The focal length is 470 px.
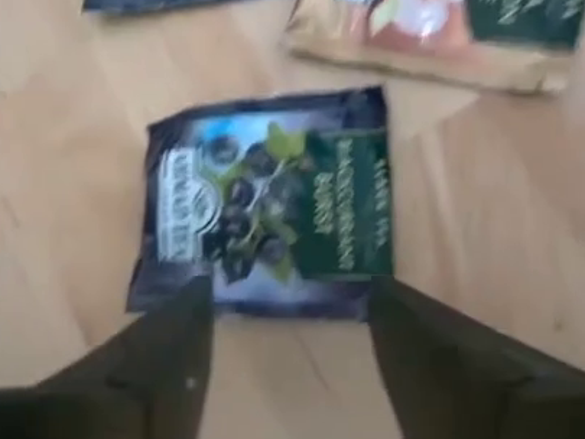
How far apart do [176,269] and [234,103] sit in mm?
53

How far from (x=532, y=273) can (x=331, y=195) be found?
0.055 metres

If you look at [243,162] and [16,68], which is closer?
[243,162]

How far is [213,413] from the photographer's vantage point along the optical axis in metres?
0.136

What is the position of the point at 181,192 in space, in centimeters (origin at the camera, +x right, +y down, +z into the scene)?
(-3.3, -0.8, 13.5)

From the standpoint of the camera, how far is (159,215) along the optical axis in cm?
13.6

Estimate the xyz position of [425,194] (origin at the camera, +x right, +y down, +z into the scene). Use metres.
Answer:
(0.036, -0.007, 0.131)

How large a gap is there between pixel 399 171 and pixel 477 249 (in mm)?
29

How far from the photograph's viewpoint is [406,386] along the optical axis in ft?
0.291

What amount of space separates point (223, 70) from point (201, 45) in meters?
0.011

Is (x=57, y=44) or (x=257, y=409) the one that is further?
(x=57, y=44)

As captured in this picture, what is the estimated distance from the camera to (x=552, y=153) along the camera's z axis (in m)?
0.127

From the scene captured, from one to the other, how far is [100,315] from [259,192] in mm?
65

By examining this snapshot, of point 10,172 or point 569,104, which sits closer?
point 569,104

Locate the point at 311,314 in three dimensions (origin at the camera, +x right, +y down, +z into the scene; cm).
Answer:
(0.5, 2.6, 12.8)

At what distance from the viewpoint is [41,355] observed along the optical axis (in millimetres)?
146

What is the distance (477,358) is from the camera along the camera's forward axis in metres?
0.070

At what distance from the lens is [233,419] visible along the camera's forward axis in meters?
0.134

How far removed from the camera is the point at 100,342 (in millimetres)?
143

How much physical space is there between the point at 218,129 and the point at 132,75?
4.0 centimetres

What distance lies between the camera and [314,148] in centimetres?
13.1
